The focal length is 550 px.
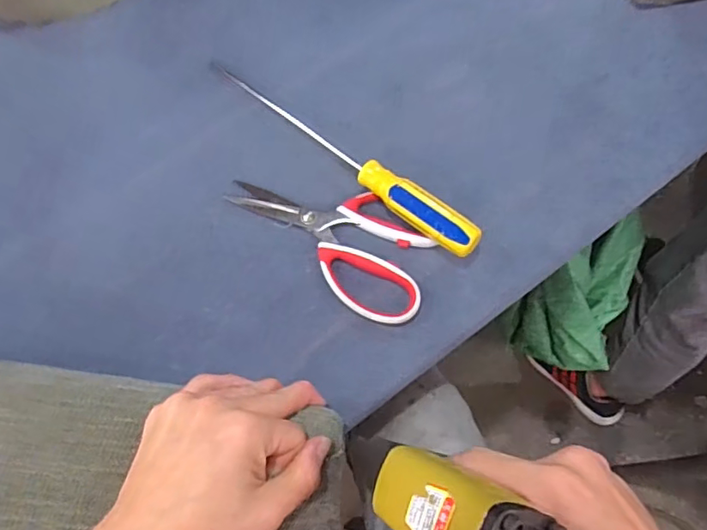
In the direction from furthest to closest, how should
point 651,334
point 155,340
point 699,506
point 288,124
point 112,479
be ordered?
point 699,506, point 651,334, point 288,124, point 155,340, point 112,479

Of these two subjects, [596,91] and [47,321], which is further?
[596,91]

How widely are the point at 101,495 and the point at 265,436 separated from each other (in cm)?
11.0

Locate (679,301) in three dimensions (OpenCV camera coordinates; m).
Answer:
(0.414, 0.046, 0.705)

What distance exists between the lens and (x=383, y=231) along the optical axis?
1.523 feet

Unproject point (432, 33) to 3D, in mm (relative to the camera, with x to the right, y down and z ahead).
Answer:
(81, -239, 572)

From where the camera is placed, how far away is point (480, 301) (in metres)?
0.45

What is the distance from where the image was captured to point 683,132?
1.714 feet

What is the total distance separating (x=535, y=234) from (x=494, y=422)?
0.77m

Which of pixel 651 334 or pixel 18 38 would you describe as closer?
pixel 18 38

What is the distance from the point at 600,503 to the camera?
280 millimetres

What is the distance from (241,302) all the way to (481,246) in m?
0.20

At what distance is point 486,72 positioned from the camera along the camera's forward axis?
542 millimetres

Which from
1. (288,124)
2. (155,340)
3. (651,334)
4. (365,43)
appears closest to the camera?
(155,340)

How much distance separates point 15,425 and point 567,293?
0.54m

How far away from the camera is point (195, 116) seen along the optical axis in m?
0.51

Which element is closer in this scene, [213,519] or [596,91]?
[213,519]

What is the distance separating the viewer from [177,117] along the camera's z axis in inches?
20.07

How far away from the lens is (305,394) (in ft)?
1.25

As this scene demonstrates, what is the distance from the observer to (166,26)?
0.55 meters

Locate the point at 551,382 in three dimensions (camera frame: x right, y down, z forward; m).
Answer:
(0.405, 0.241, 1.134)

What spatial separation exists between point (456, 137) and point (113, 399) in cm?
35.5

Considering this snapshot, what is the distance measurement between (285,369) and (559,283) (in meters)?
0.36
